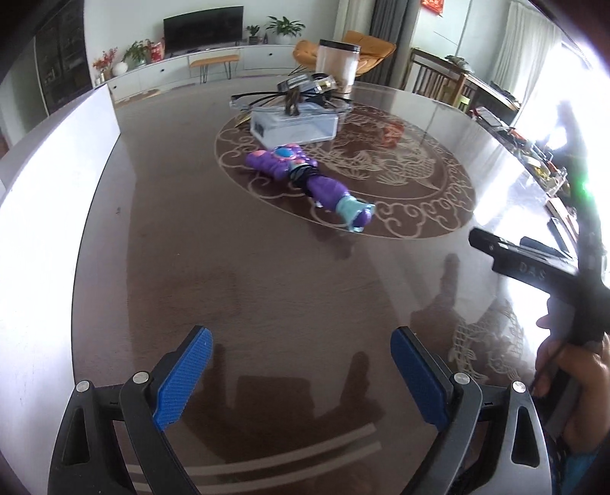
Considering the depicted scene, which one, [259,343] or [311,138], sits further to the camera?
[311,138]

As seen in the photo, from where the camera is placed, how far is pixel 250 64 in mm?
1845

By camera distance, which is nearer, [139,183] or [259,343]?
[259,343]

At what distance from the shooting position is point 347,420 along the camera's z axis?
10.9cm

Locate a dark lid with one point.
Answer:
(339, 45)

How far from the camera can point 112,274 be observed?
0.451 feet

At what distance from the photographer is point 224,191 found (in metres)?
0.190

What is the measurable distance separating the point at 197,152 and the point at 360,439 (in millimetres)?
294

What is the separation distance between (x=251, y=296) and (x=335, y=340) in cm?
5.8

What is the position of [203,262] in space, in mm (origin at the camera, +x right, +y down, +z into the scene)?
(-66, -1, 152)

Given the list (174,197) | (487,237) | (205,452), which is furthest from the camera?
(174,197)

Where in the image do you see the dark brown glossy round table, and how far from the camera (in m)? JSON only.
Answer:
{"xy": [236, 274], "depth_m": 0.150}

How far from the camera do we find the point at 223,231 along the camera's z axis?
16.8 cm

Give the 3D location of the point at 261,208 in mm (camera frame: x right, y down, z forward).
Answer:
(-31, -44, 183)

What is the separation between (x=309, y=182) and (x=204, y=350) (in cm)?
13.7

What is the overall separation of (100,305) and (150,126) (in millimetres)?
294

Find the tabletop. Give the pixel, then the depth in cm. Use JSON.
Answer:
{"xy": [431, 183], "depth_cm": 23.6}

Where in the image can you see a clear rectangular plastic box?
[296,124]

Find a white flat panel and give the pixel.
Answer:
(42, 183)

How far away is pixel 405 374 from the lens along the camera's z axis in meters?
0.091

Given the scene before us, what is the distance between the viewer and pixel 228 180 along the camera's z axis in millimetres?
198

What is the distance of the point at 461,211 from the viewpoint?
0.217m
